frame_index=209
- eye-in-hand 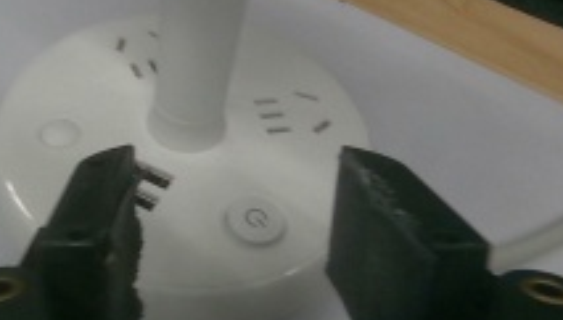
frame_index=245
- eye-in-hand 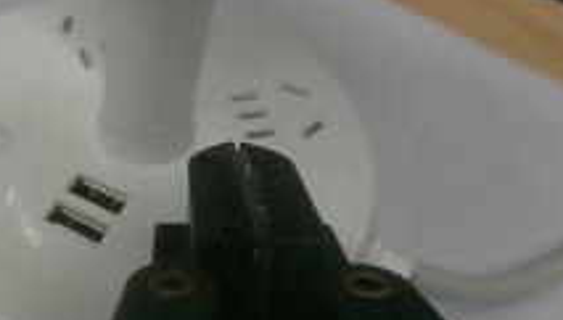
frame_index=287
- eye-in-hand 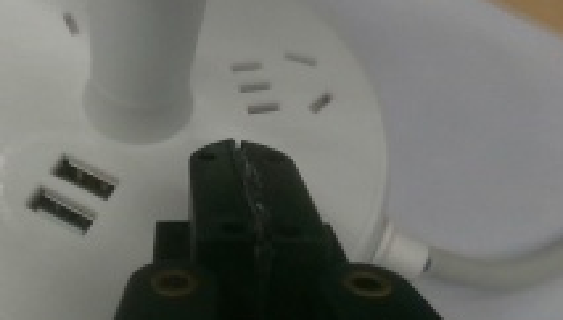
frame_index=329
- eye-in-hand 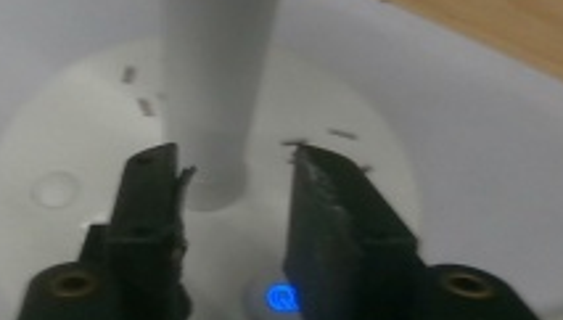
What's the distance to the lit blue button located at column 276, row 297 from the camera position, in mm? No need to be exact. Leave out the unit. 133
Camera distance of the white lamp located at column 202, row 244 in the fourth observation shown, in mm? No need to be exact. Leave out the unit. 138
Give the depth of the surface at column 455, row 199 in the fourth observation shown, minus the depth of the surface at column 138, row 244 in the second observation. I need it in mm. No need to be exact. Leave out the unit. 83
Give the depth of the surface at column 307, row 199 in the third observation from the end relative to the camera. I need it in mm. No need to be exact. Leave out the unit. 90
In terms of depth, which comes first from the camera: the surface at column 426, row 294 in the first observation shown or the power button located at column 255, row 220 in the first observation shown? surface at column 426, row 294 in the first observation shown
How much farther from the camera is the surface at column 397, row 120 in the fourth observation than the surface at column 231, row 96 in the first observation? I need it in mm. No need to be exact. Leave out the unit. 33
